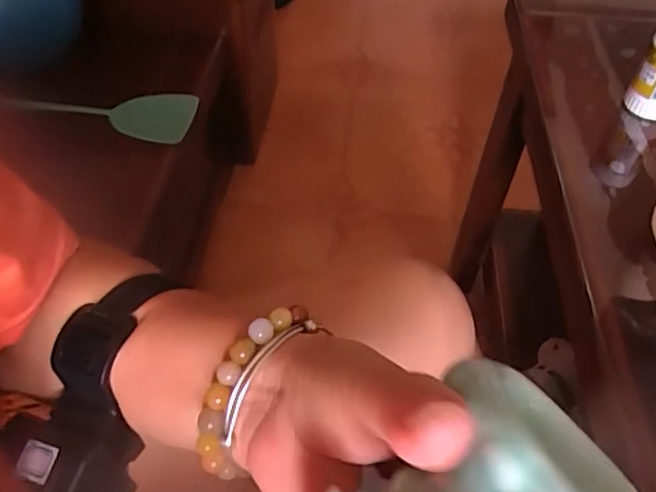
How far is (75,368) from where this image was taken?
26.4cm

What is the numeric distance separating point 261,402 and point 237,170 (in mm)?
990

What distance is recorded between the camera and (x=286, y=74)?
1.502 meters

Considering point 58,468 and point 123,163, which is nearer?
point 58,468

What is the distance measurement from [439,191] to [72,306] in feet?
3.497

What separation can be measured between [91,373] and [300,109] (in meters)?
1.197

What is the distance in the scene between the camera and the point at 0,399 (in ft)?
1.052

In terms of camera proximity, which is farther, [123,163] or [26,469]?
[123,163]

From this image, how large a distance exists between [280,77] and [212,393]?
1379 millimetres

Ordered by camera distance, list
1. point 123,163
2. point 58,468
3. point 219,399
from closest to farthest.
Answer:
point 219,399 → point 58,468 → point 123,163

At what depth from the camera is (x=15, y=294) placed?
0.245 metres

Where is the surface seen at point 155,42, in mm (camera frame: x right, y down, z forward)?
(-298, -354, 955)

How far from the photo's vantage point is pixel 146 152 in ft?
2.869

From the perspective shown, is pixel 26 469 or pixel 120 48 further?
pixel 120 48

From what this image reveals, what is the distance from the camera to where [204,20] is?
2.978 ft

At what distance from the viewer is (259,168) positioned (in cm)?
116.2

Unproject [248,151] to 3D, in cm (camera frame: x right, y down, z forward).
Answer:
(-16.3, -19.8, 114.9)

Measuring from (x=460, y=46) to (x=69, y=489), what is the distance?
154.0cm

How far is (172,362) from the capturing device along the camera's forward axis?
243 mm

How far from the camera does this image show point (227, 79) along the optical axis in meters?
0.994

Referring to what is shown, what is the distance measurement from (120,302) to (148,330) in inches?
1.05

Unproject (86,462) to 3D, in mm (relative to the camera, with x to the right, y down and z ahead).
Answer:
(-100, 88, 242)

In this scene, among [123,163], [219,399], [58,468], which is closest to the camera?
[219,399]
